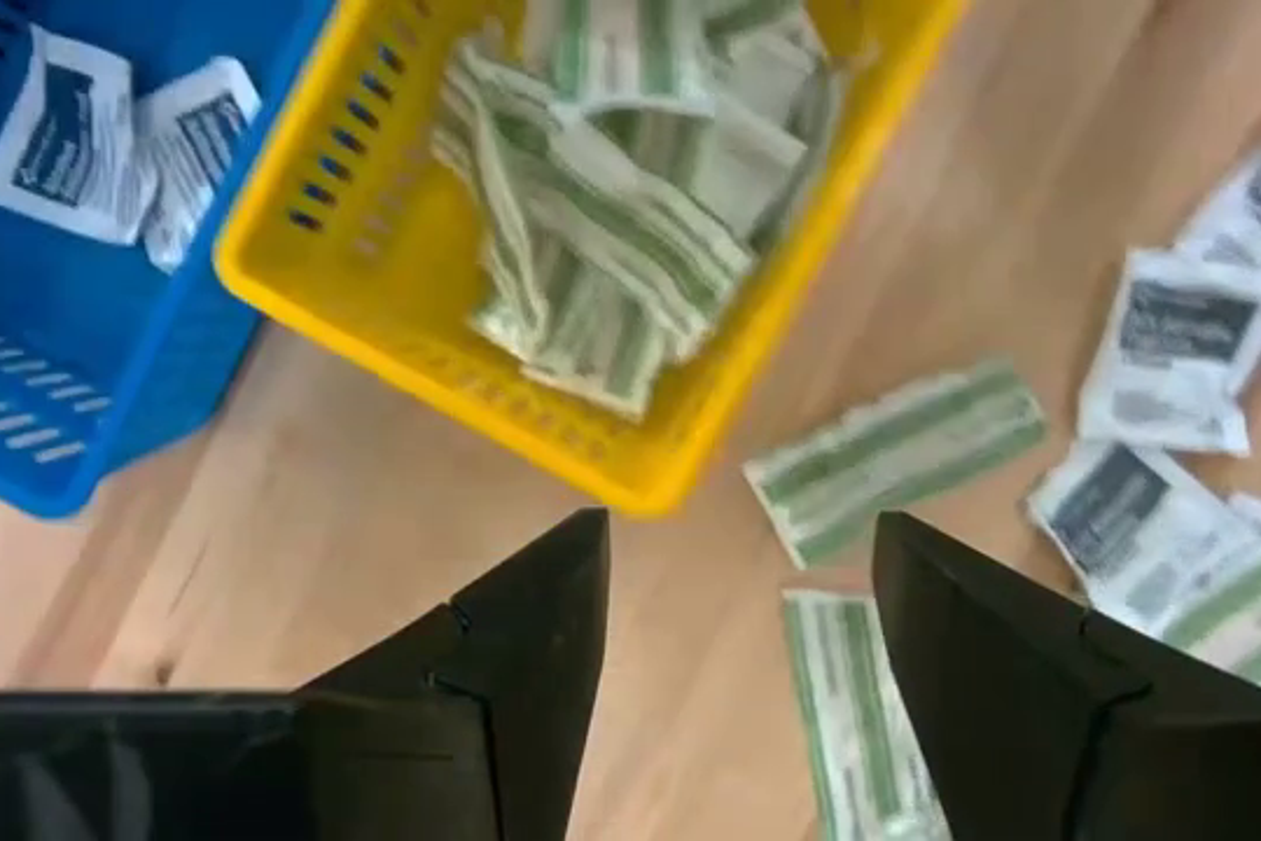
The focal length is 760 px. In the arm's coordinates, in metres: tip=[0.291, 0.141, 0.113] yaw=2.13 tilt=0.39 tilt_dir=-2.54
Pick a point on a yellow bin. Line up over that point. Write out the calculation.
Yellow bin: at (662, 445)
Going straight down, the gripper lands at: (725, 507)
Offset right in the image ≈ -0.016 m
Offset up in the image ≈ 0.018 m
Image right, in the arm's axes = (cos(yaw), sin(yaw)) = (cos(2.13), sin(2.13)) = (-0.531, 0.848)
Image up, in the arm's axes = (-sin(yaw), cos(yaw)) = (-0.848, -0.531)
Move = offset right × image right + offset up × image up = -0.016 × (-0.531, 0.848) + 0.018 × (-0.848, -0.531) = (-0.007, -0.023) m
Target = tip + move = (0.291, 0.141) + (-0.007, -0.023) = (0.284, 0.118) m
Length of the move = √((-0.007)² + (-0.023)²) = 0.024 m
Lined up already (within 0.02 m)? 0.024 ≥ 0.02, so no
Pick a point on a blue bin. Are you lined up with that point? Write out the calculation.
Blue bin: at (71, 260)
Going straight down, the gripper lands at: (725, 507)
Offset right in the image ≈ -0.185 m
Offset up in the image ≈ 0.071 m
Image right, in the arm's axes = (cos(yaw), sin(yaw)) = (cos(2.13), sin(2.13)) = (-0.531, 0.848)
Image up, in the arm's axes = (-sin(yaw), cos(yaw)) = (-0.848, -0.531)
Move = offset right × image right + offset up × image up = -0.185 × (-0.531, 0.848) + 0.071 × (-0.848, -0.531) = (0.038, -0.195) m
Target = tip + move = (0.291, 0.141) + (0.038, -0.195) = (0.329, -0.054) m
Length of the move = √(0.038² + (-0.195)²) = 0.199 m
Lined up (within 0.02 m)? 0.199 ≥ 0.02, so no
